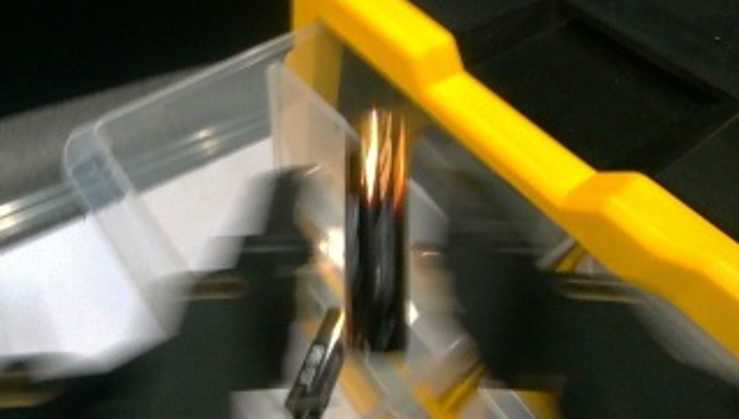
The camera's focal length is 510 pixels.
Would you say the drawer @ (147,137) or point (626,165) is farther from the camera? the drawer @ (147,137)
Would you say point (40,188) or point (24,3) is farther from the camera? point (40,188)
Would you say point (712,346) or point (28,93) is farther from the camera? point (28,93)
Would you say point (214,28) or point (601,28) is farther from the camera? point (214,28)
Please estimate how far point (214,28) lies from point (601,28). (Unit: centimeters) 128.5 cm
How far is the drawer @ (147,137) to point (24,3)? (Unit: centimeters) 111.2 cm
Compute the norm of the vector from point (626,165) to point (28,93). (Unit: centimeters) 136.9 cm
